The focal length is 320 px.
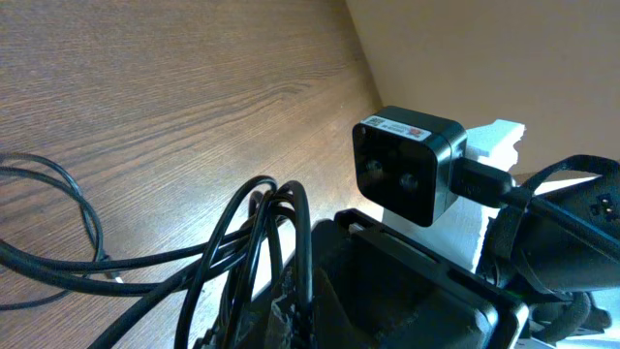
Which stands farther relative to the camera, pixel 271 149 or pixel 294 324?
pixel 271 149

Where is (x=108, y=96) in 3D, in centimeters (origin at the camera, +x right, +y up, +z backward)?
(-17.0, 6.6, -26.1)

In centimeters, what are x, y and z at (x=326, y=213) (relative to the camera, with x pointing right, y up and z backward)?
(2.6, -6.2, -51.1)

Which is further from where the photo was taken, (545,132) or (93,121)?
(545,132)

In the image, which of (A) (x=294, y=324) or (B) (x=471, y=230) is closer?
(A) (x=294, y=324)

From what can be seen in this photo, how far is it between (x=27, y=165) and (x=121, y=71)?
0.11 metres

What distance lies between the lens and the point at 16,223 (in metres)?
0.20

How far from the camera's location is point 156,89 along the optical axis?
0.984 feet

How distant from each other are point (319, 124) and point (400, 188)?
0.42 metres

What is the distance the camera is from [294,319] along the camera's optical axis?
0.215ft

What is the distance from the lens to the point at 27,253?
0.642ft

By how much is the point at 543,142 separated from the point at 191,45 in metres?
0.78

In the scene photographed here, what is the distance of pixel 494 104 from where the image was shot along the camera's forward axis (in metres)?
0.74

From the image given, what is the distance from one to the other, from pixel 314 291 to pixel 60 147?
0.24m

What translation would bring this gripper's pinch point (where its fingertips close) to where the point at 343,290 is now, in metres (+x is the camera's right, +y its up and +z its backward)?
(0.017, -0.022, -0.058)

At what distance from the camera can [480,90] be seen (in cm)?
74.8

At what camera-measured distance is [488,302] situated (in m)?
0.12

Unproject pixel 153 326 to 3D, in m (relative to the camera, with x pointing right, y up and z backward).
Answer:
(-0.128, -0.123, -0.253)

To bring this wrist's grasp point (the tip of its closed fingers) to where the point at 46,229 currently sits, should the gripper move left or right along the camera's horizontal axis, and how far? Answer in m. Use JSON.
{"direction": "left", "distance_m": 0.177}

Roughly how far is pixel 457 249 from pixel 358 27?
79.6 cm

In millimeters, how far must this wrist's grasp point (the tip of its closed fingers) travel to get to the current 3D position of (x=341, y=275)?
61

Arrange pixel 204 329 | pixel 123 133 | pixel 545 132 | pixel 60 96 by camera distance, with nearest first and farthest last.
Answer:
1. pixel 60 96
2. pixel 123 133
3. pixel 204 329
4. pixel 545 132

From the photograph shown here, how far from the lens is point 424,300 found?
12.5cm

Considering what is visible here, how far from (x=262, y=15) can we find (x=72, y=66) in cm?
30.2

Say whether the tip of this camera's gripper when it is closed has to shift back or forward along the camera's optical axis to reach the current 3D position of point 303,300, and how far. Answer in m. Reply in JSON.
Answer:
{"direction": "back", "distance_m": 0.022}

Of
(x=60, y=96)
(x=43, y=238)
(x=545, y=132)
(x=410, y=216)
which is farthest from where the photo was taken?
(x=545, y=132)

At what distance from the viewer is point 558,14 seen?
626 mm
